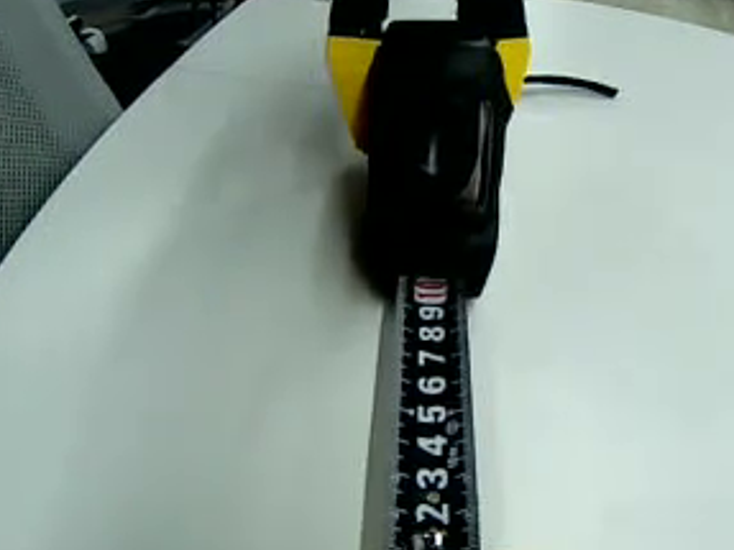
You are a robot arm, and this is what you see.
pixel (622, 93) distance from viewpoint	0.33 metres.
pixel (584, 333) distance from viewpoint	0.18 metres.
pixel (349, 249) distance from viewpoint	0.22 metres.
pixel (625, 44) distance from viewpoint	0.40 metres.
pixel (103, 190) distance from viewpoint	0.27 metres.
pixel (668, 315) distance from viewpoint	0.19 metres.
